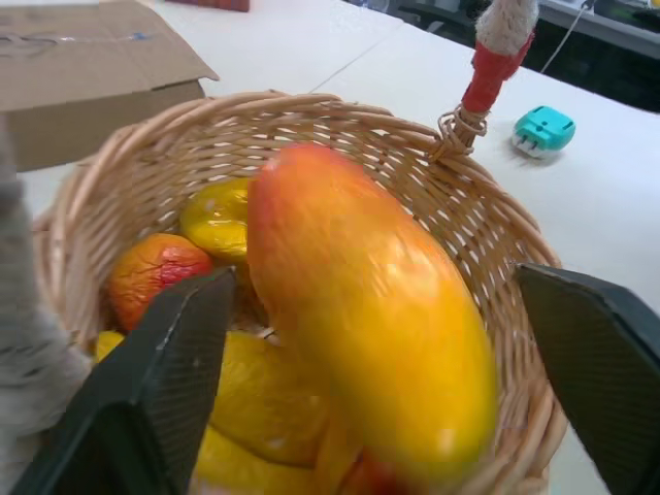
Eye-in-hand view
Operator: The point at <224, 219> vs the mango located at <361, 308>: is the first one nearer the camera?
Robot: nope
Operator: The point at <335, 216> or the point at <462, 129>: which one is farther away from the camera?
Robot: the point at <462, 129>
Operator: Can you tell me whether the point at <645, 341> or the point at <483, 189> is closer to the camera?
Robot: the point at <645, 341>
